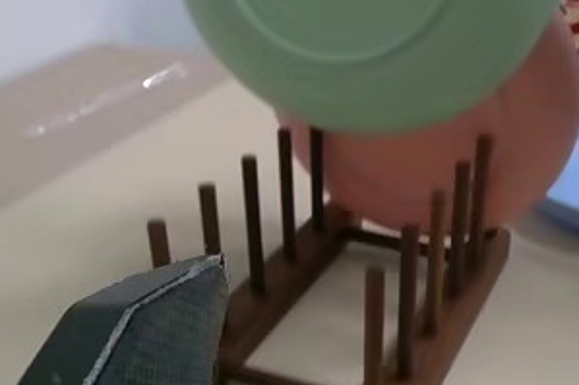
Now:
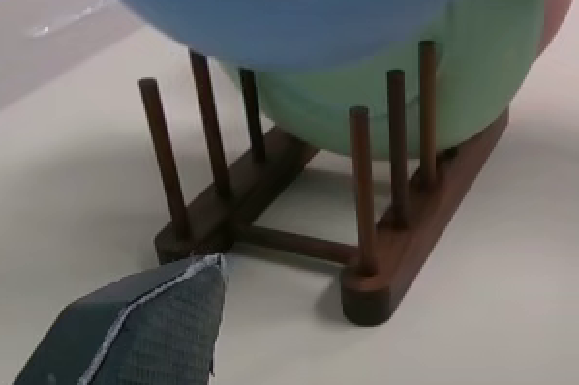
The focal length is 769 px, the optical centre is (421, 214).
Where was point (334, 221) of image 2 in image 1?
[333, 367]
